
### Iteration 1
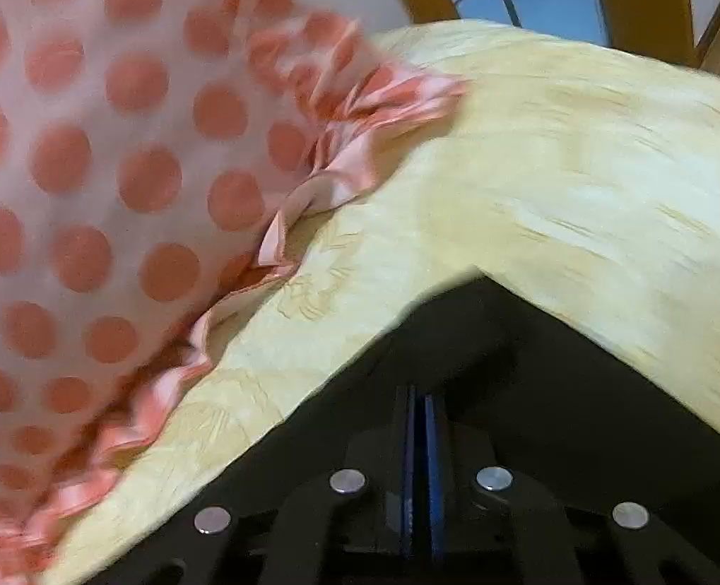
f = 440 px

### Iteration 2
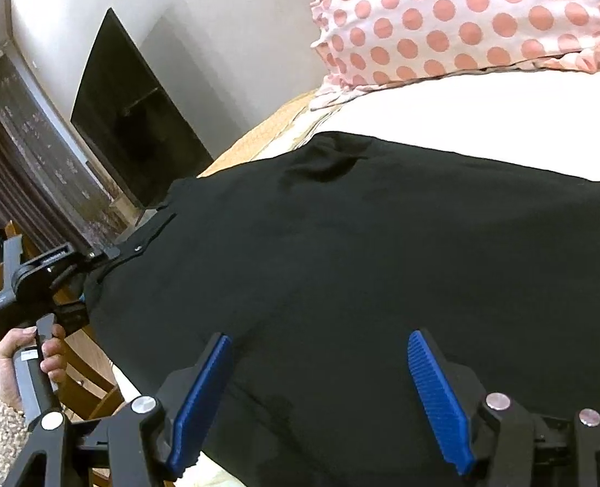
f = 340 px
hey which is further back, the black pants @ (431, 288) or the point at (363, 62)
point at (363, 62)
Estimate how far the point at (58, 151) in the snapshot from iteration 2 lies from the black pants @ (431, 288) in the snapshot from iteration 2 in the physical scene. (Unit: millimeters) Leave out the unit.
3108
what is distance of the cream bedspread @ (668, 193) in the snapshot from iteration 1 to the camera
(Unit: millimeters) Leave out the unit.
115
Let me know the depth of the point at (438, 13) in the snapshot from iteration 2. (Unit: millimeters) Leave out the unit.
296
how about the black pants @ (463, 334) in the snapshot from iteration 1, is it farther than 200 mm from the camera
no
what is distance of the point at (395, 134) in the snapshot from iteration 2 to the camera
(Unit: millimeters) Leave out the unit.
294
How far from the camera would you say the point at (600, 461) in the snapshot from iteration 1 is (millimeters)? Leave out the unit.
86
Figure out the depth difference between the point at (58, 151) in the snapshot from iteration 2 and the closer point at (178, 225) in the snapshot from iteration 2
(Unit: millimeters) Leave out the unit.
1902
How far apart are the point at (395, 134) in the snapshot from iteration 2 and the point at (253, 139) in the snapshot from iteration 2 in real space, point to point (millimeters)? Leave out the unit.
325
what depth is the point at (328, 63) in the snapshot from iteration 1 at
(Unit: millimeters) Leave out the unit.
230
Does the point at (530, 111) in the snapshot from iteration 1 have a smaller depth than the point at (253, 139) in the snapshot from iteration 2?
yes
